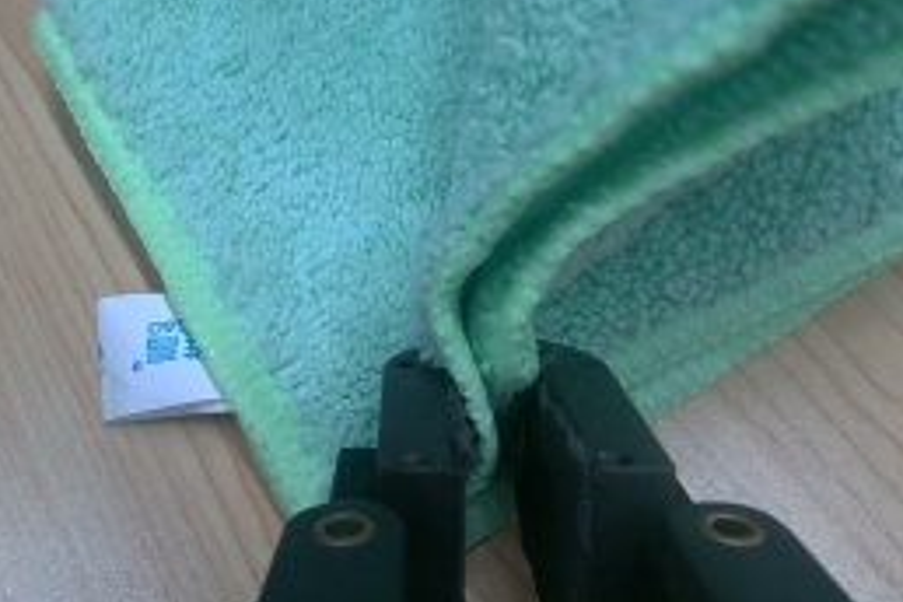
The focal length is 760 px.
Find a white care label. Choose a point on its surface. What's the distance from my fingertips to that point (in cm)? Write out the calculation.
Where the fingertips would meet: at (482, 407), depth ≈ 11.2 cm
White care label: at (152, 372), depth ≈ 12.3 cm
Forward = object depth - fingertip depth = 12.3 - 11.2 = 1.1 cm
Right of the fingertips ≈ -5.2 cm
Down from the fingertips ≈ -0.5 cm
Straight-line distance = √(forward² + right² + down²) = √(1.1² + (-5.2)² + (-0.5)²) = 5.3 cm
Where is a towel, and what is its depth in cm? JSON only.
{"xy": [383, 159], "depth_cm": 10.9}
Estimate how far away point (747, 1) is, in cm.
6.2
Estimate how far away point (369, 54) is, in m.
0.116
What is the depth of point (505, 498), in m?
0.094
